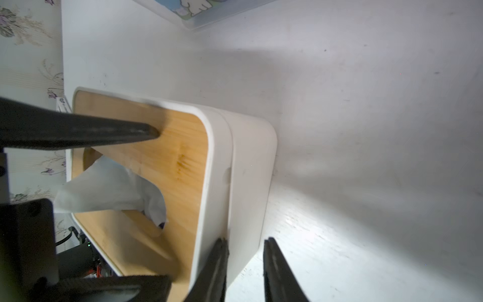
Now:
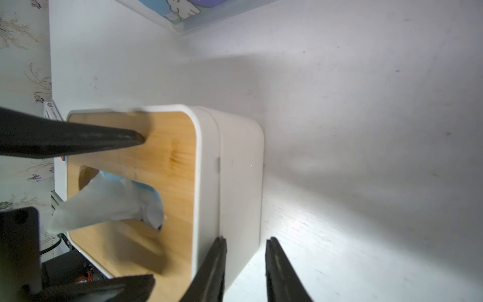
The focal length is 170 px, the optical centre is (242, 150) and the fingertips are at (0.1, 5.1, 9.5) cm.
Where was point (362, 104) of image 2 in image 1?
[392, 108]
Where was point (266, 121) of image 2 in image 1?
[281, 124]
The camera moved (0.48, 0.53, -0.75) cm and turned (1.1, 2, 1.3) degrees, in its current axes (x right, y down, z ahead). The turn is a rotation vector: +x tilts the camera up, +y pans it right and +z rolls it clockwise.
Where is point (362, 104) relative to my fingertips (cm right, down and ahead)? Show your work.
In image 1: (392, 108)
Lens distortion: small
Corrected for the turn = (392, 108) rotated by (-1.1, -2, -1.3) degrees = (380, 109)
Parallax in x = 380 - 362 = 18 px
Pixels from centre = 380 - 242 = 138 px
Depth = (focal length · move right - pixels from centre · move ahead) / parallax = (170 · 0.48 - 138 · (-0.75)) / 18 = (81.6 - (-103.5)) / 18 = 185.1 / 18 = 10.3 cm
Right of the camera ≈ 7.3 cm
Down from the camera ≈ -2.6 cm
Offset = (right, down, depth) - fingertips = (7.3, -2.6, 10.3) - (0.1, 5.1, 9.5) = (7.2, -7.7, 0.8) cm
Is that point where the fingertips would close? no
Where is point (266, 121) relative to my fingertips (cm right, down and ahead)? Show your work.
In image 1: (281, 124)
Lens distortion: small
Corrected for the turn = (281, 124) rotated by (-1.1, -2, -1.3) degrees = (274, 127)
Parallax in x = 274 - 266 = 8 px, too small to triangulate
Depth by eye ≈ 14.3 cm
Right of the camera ≈ 2.0 cm
Down from the camera ≈ -2.2 cm
Offset = (right, down, depth) - fingertips = (2.0, -2.2, 14.3) - (0.1, 5.1, 9.5) = (1.9, -7.3, 4.8) cm
Is that point where the fingertips would close? no
